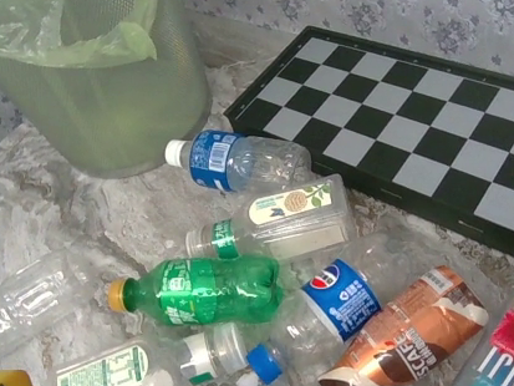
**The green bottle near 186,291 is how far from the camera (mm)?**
420 mm

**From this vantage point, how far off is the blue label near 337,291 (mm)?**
391 mm

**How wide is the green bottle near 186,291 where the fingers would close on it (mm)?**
56 mm

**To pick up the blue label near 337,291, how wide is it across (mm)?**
53 mm

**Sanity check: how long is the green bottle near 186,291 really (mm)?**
160 mm

